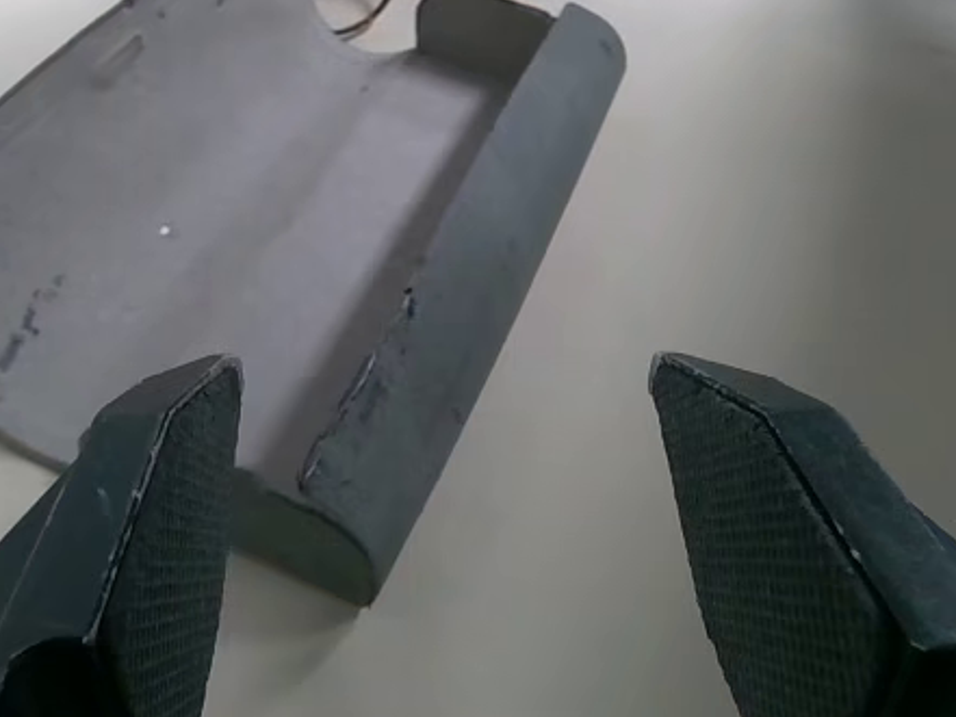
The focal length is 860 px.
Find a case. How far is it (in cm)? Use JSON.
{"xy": [261, 200], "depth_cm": 21.2}
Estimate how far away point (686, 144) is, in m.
0.220
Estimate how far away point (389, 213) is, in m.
0.208
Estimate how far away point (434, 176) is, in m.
0.216
